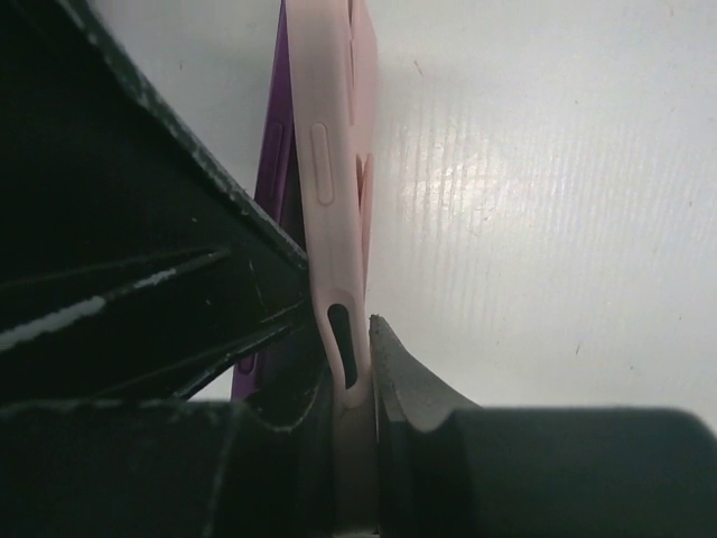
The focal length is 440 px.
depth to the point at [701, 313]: 19.3 centimeters
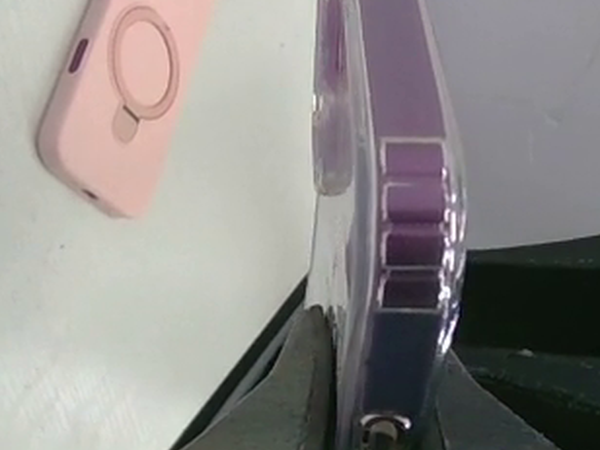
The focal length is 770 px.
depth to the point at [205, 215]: 48.0 centimeters
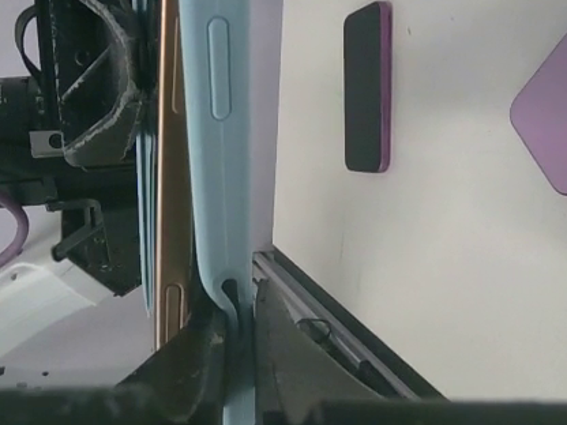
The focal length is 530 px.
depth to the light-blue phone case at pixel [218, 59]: 11.1 centimeters
